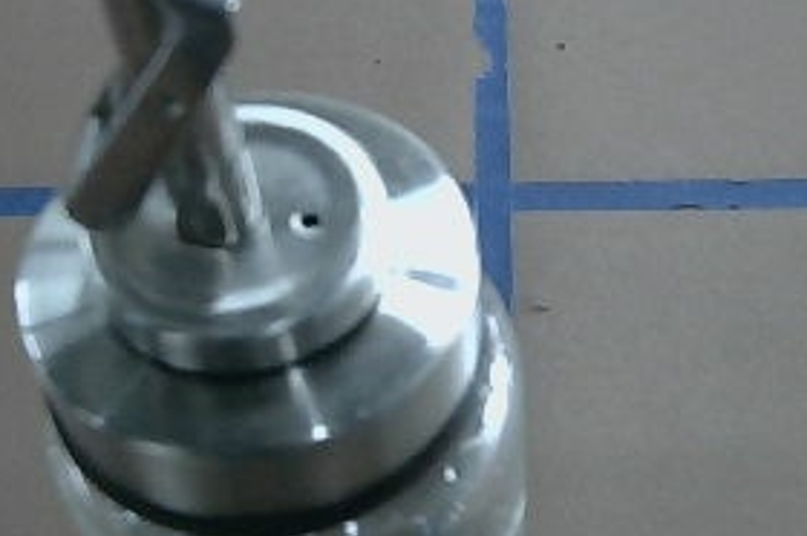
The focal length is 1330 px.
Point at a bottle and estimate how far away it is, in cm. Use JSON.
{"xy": [266, 332], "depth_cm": 13.5}
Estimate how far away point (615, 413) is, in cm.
32.6
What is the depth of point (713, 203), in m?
0.364
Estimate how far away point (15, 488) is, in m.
0.317
